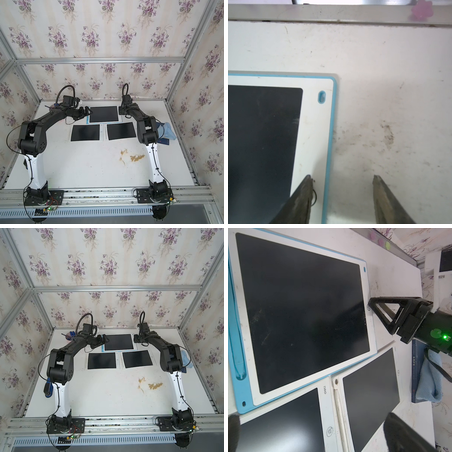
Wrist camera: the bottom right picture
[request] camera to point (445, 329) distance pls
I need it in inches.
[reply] Approx. 11 inches.
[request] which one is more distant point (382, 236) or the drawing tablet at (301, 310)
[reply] Point (382, 236).
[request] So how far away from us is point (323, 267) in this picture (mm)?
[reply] Approx. 235 millimeters.
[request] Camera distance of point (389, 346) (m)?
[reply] Approx. 0.40 meters.
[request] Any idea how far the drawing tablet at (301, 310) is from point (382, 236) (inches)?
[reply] Approx. 15 inches.
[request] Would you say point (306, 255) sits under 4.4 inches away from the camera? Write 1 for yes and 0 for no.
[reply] 0
